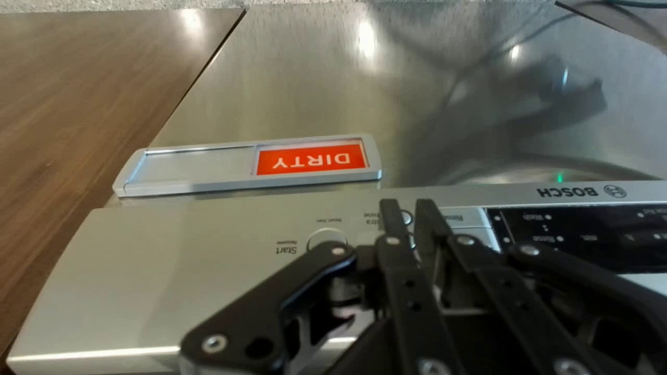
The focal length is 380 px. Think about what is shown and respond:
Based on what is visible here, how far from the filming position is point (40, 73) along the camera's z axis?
0.484m

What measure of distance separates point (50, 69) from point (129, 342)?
1.584ft

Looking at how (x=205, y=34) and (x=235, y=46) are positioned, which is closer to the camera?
(x=235, y=46)

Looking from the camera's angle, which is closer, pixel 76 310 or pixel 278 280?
pixel 278 280

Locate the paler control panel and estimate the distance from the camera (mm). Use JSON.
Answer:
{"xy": [130, 244], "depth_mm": 213}

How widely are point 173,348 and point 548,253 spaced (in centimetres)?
15.5

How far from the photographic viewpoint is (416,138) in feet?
1.065

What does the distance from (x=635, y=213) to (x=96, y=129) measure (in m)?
0.427

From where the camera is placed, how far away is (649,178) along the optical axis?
0.276 m

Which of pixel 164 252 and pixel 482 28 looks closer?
pixel 164 252

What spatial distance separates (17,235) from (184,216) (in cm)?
12.1

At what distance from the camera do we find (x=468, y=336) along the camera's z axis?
88mm

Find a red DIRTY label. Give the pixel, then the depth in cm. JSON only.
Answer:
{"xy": [312, 158], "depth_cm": 27.5}

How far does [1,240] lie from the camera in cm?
24.7

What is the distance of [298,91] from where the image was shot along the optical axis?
1.348 ft

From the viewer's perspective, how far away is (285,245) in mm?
203

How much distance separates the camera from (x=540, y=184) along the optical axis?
0.232m

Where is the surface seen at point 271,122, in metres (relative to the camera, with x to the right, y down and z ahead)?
(-0.059, -0.061, 0.350)

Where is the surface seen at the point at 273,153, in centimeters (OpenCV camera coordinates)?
(-4.6, -2.6, 28.1)
